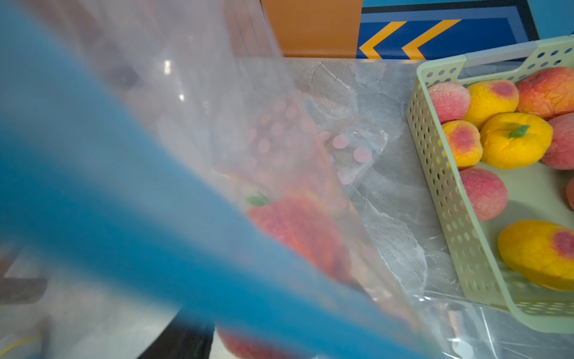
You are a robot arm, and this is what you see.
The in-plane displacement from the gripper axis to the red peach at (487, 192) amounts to 9.0 in right and 1.1 in down.
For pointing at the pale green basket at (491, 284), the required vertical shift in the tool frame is down.
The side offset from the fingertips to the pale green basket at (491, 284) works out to 7.8 in right.
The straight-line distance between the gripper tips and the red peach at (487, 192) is 10.4 in.
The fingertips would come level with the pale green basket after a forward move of 2.6 in.
